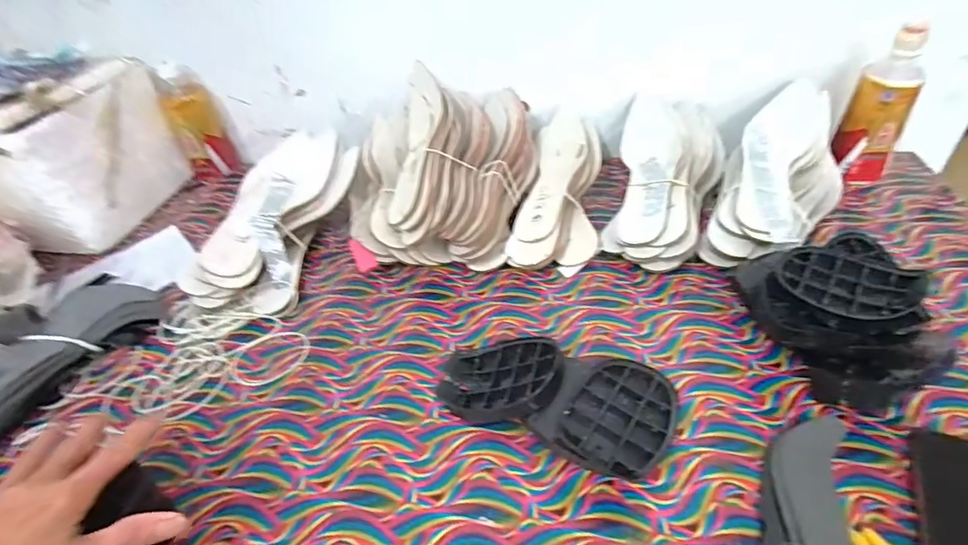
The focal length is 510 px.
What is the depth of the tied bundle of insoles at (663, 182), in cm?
66.3
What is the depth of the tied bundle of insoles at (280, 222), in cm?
67.5
